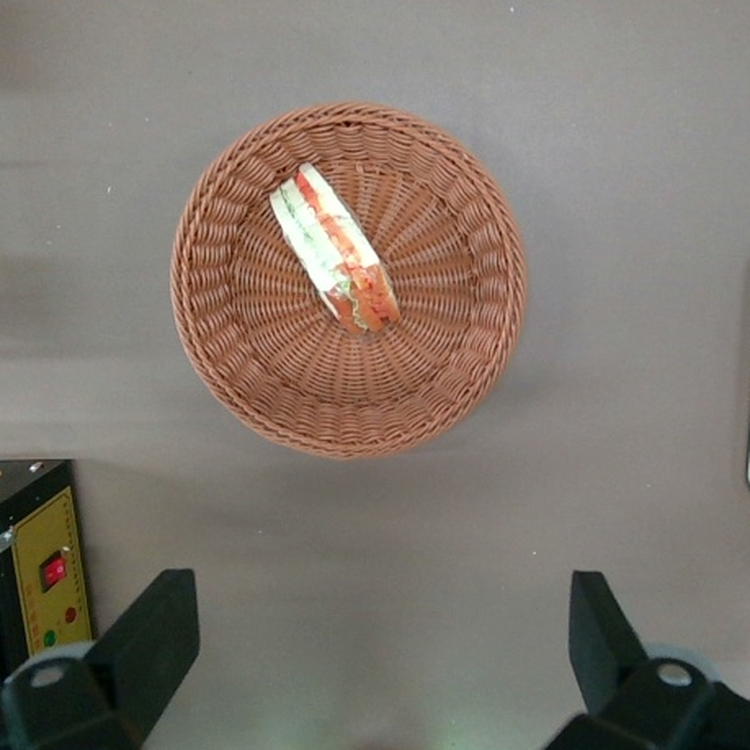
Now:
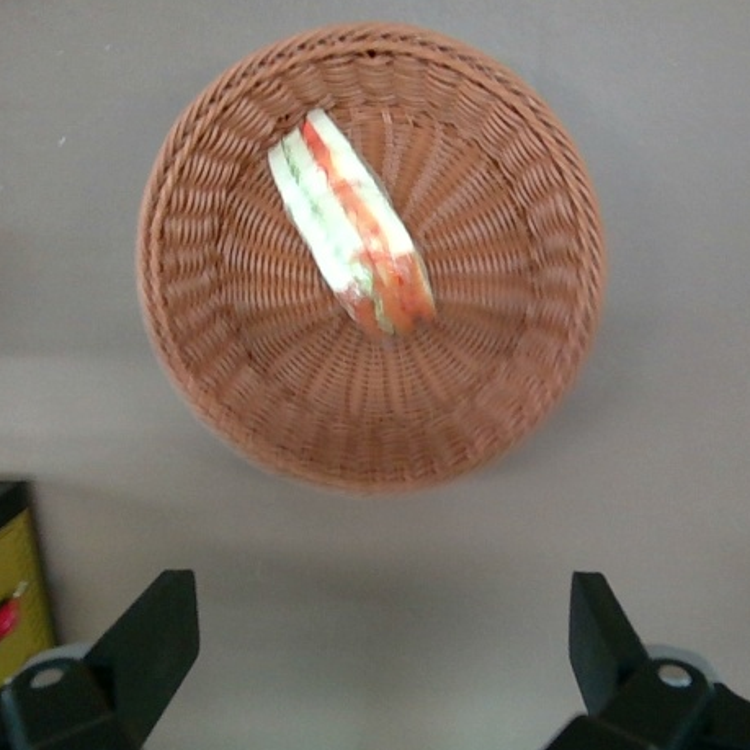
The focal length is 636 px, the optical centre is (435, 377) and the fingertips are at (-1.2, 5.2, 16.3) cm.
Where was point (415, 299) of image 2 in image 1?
[382, 300]
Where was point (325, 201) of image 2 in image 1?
[314, 230]
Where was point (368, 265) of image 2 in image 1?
[346, 273]
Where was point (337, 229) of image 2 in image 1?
[323, 249]
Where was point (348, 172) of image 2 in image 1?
[331, 208]
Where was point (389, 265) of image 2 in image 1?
[361, 273]
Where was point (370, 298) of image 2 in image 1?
[348, 297]
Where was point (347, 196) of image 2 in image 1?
[330, 225]
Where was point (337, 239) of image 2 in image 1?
[323, 256]
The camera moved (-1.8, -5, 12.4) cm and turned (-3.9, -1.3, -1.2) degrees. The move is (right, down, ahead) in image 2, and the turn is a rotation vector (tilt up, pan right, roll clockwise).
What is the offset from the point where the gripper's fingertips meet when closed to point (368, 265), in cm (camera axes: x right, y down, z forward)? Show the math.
Same point in image 1: (346, 273)
Lens distortion: small
Without the rotation = (346, 273) rotated by (3.9, 1.3, 1.2) degrees = (362, 227)
Disparity in y = 227 - 265 = -38 px
Pixels from centre = 227 - 377 = -150 px
Depth = (focal length * move down - pixels from centre * move ahead) / disparity = (636 * (-5) - (-150) * 12.4) / (-38) = (-3180 - (-1860)) / (-38) = -1320 / (-38) = 34.7 cm
Right of the camera = (x - centre x) * depth / focal length = (368 - 435) * 34.7 / 636 = -3.7 cm
Down from the camera = (y - centre y) * depth / focal length = (265 - 377) * 34.7 / 636 = -6.1 cm
Offset = (right, down, depth) - fingertips = (-3.7, -6.1, 34.7) - (-1.2, 5.2, 16.3) = (-2.5, -11.3, 18.4) cm
Would the fingertips close on that exact spot? no
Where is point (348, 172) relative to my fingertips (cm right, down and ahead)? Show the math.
Same point in image 1: (331, 208)
Lens distortion: small
Without the rotation = (331, 208) rotated by (3.9, 1.3, 1.2) degrees = (348, 159)
Disparity in y = 159 - 172 = -13 px
Pixels from centre = 159 - 377 = -218 px
Depth = (focal length * move down - pixels from centre * move ahead) / disparity = (636 * (-5) - (-218) * 12.4) / (-13) = (-3180 - (-2703.2)) / (-13) = -476.8 / (-13) = 36.7 cm
Right of the camera = (x - centre x) * depth / focal length = (348 - 435) * 36.7 / 636 = -5.0 cm
Down from the camera = (y - centre y) * depth / focal length = (172 - 377) * 36.7 / 636 = -11.8 cm
Offset = (right, down, depth) - fingertips = (-5.0, -11.8, 36.7) - (-1.2, 5.2, 16.3) = (-3.8, -17.0, 20.4) cm
Would the fingertips close on that exact spot? no
